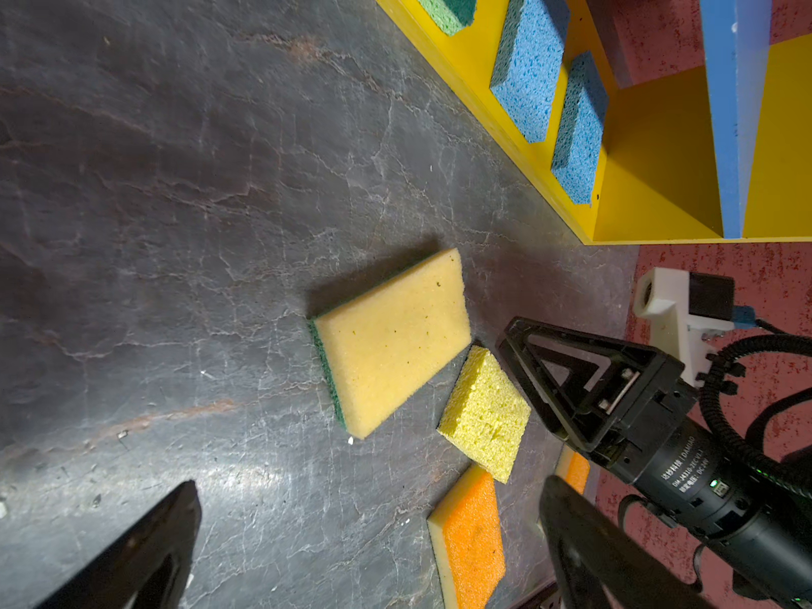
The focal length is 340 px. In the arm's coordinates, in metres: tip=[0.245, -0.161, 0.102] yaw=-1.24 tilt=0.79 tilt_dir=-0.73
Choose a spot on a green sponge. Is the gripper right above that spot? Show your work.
Green sponge: at (453, 22)
Going straight down, the gripper lands at: (234, 399)
Offset right in the picture ≈ 0.131 m
Offset up in the picture ≈ 0.197 m
Picture right, in the arm's axes = (cos(yaw), sin(yaw)) = (cos(-1.24), sin(-1.24)) = (0.325, -0.946)
Picture up, in the arm's axes = (-sin(yaw), cos(yaw)) = (0.946, 0.325)
Move = offset right × picture right + offset up × picture up = 0.131 × (0.325, -0.946) + 0.197 × (0.946, 0.325) = (0.229, -0.060) m
Goal = tip + move = (0.245, -0.161) + (0.229, -0.060) = (0.474, -0.221) m
Distance to move = √(0.229² + (-0.060)²) = 0.237 m
Lined up (within 0.02 m)? 0.237 ≥ 0.02, so no
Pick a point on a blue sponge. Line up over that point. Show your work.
Blue sponge: at (585, 102)
Going straight down, the gripper lands at: (234, 399)
Offset right in the picture ≈ 0.349 m
Offset up in the picture ≈ 0.211 m
Picture right, in the arm's axes = (cos(yaw), sin(yaw)) = (cos(-1.24), sin(-1.24)) = (0.325, -0.946)
Picture up, in the arm's axes = (-sin(yaw), cos(yaw)) = (0.946, 0.325)
Move = offset right × picture right + offset up × picture up = 0.349 × (0.325, -0.946) + 0.211 × (0.946, 0.325) = (0.313, -0.262) m
Goal = tip + move = (0.245, -0.161) + (0.313, -0.262) = (0.558, -0.423) m
Distance to move = √(0.313² + (-0.262)²) = 0.408 m
Already lined up (within 0.02 m)? 0.408 ≥ 0.02, so no
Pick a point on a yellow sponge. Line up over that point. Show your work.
Yellow sponge: at (487, 411)
Going straight down, the gripper lands at: (234, 399)
Offset right in the picture ≈ 0.202 m
Offset up in the picture ≈ -0.057 m
Picture right, in the arm's axes = (cos(yaw), sin(yaw)) = (cos(-1.24), sin(-1.24)) = (0.325, -0.946)
Picture up, in the arm's axes = (-sin(yaw), cos(yaw)) = (0.946, 0.325)
Move = offset right × picture right + offset up × picture up = 0.202 × (0.325, -0.946) + (-0.057) × (0.946, 0.325) = (0.012, -0.210) m
Goal = tip + move = (0.245, -0.161) + (0.012, -0.210) = (0.257, -0.371) m
Distance to move = √(0.012² + (-0.210)²) = 0.210 m
Already lined up (within 0.02 m)? 0.210 ≥ 0.02, so no
